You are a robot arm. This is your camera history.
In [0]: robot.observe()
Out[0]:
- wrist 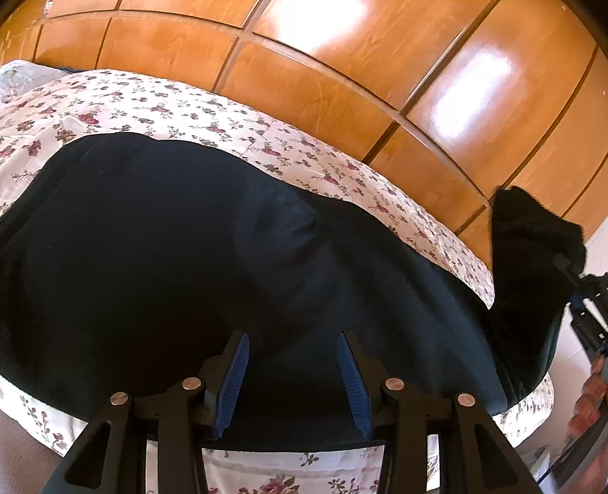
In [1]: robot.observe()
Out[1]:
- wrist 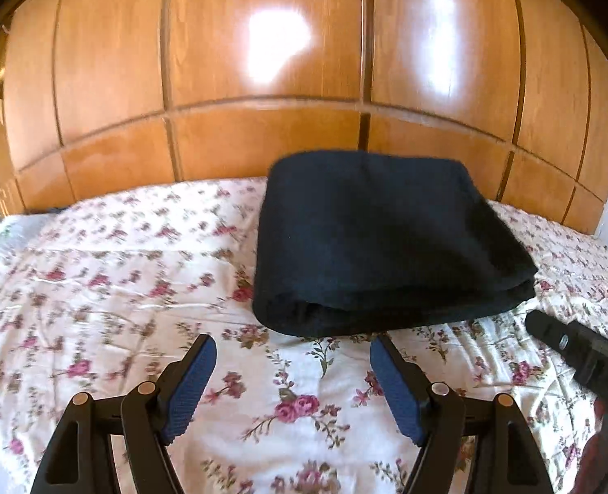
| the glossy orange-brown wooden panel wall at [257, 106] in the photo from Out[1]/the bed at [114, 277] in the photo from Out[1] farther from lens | glossy orange-brown wooden panel wall |
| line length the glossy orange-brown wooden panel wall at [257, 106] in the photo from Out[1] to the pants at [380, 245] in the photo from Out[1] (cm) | 37.0 |
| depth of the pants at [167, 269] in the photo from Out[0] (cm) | 12.7 |
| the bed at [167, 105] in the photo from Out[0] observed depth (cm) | 29.5 |
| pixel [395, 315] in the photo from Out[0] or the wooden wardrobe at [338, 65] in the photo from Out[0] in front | pixel [395, 315] in the photo from Out[0] |
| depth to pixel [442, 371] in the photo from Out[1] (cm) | 15.0 |
